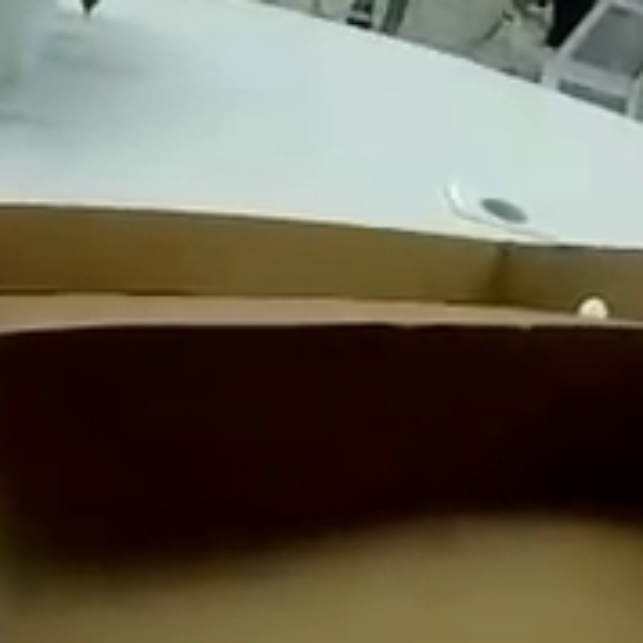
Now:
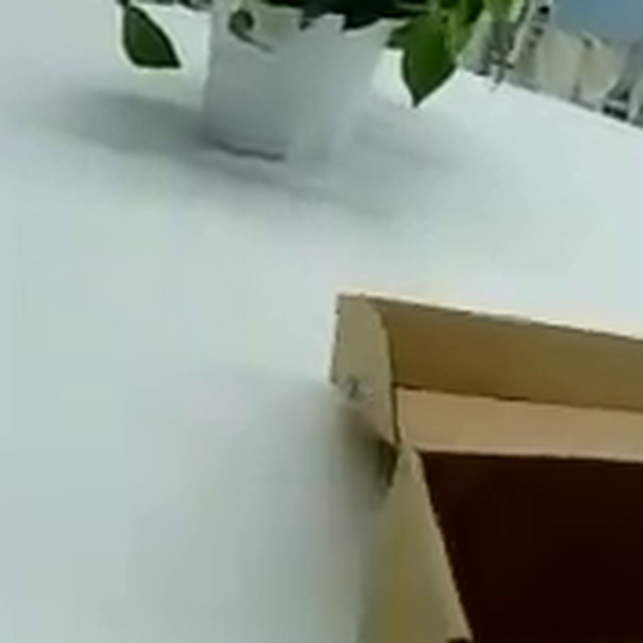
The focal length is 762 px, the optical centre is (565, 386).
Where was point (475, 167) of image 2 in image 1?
[171, 76]
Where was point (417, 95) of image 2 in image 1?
[87, 1]
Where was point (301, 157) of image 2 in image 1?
out of view
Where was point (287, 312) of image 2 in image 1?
out of view
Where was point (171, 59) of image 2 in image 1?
out of view
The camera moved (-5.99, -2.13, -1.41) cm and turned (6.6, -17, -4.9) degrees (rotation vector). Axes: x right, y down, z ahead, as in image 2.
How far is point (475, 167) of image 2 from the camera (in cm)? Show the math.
Match in image 1: (171, 76)
Lens distortion: too large to triangulate
Depth by eye ≈ 68.2 cm
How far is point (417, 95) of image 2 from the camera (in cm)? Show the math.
Match in image 1: (87, 1)
Lens distortion: too large to triangulate
Depth by eye ≈ 49.6 cm
